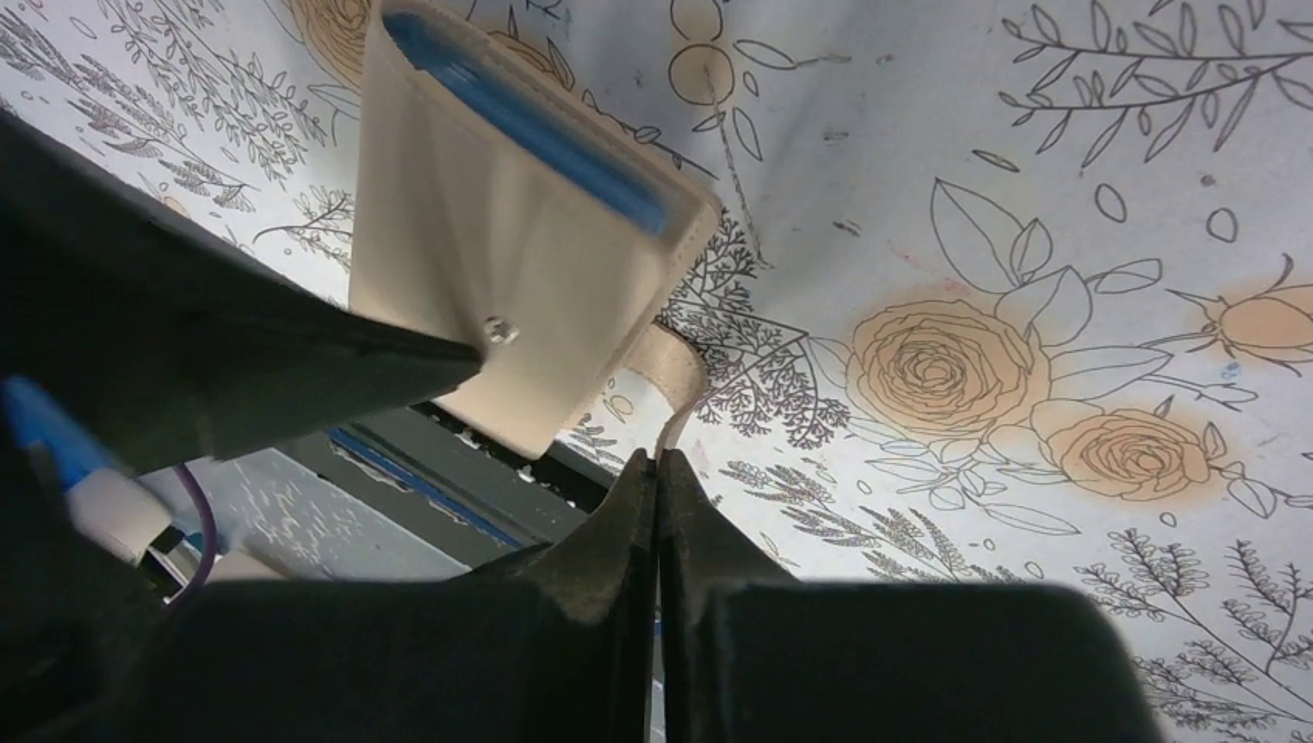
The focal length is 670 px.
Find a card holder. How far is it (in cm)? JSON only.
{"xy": [494, 251], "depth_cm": 13.9}
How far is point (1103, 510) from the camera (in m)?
0.149
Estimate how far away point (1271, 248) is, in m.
0.100
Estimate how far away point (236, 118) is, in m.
0.184
